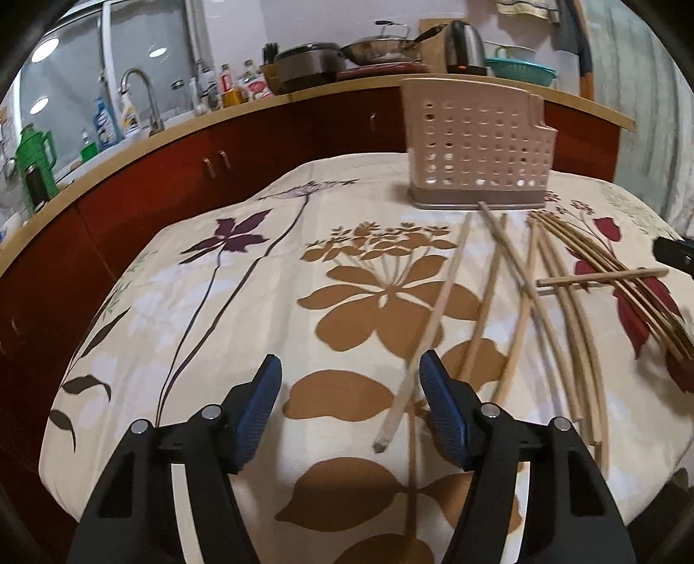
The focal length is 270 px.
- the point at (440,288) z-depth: 18.6 cm
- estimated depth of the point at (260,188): 79.9 cm
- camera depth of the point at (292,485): 10.1 cm
